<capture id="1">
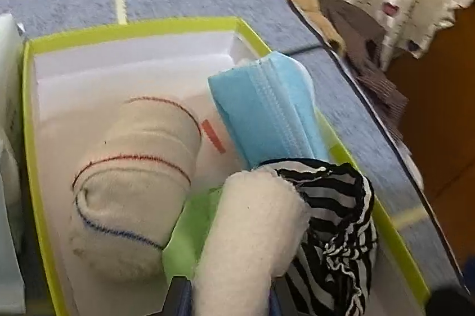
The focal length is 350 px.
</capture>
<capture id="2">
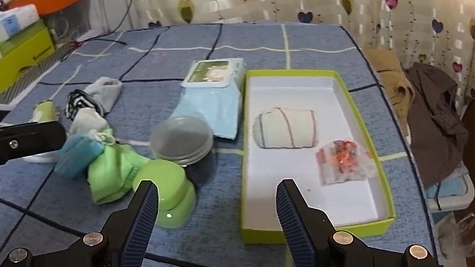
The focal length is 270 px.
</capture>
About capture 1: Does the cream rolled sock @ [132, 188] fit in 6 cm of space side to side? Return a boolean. True
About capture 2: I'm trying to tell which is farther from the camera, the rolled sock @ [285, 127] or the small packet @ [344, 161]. The rolled sock.
